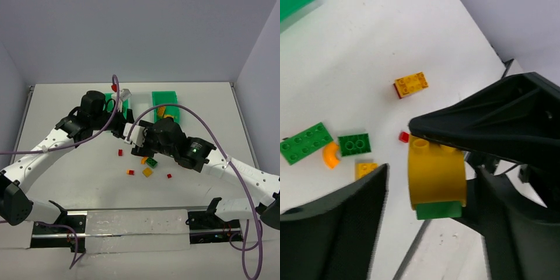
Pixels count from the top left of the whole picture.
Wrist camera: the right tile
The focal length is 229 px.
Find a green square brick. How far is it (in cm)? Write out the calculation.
Location: (355, 144)
Edge pixels: (339, 146), (369, 142)
Apparent span = √((369 − 339)² + (146 − 142)²) = 30 px
Real span ≈ 4.5 cm
Depth = focal length × real span / apparent span = 229 × 4.5 / 30 = 34.4 cm
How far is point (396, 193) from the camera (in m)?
0.41
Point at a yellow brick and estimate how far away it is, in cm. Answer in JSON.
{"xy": [411, 84], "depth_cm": 41.2}
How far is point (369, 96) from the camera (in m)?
0.40
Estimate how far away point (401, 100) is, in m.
0.44
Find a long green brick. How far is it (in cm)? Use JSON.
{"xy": [304, 143], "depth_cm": 30.5}
